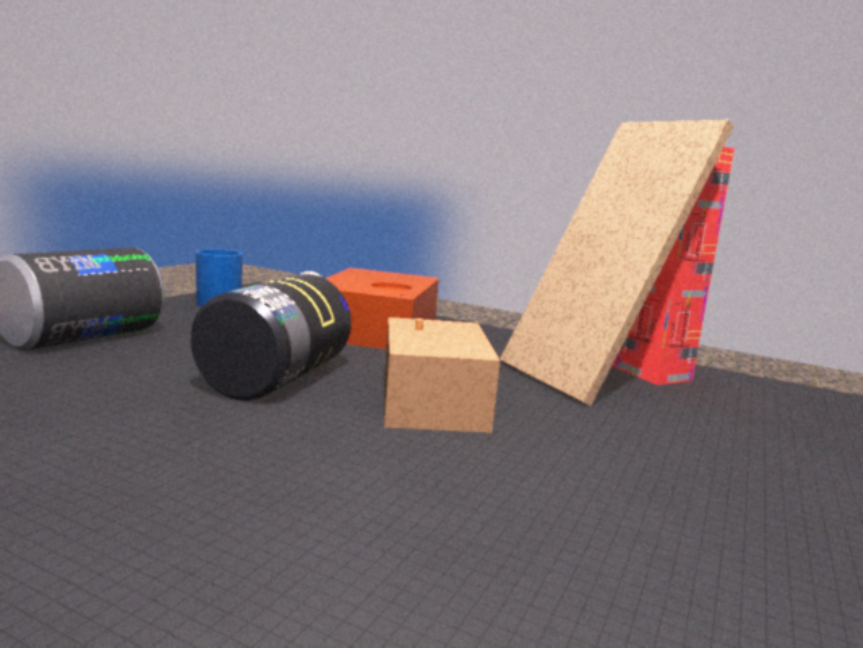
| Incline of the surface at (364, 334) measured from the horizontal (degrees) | 90 degrees |
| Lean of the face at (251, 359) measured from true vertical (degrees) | 0 degrees |
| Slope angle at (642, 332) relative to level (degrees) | 90 degrees |
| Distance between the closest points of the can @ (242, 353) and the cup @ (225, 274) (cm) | 17.6 centimeters |
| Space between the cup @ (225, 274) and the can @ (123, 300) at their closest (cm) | 9.6 centimeters |
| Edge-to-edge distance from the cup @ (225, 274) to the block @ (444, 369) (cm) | 26.5 centimeters |
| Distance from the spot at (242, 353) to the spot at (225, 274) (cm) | 28.4 centimeters |
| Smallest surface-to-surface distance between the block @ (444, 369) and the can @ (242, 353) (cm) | 3.3 centimeters |
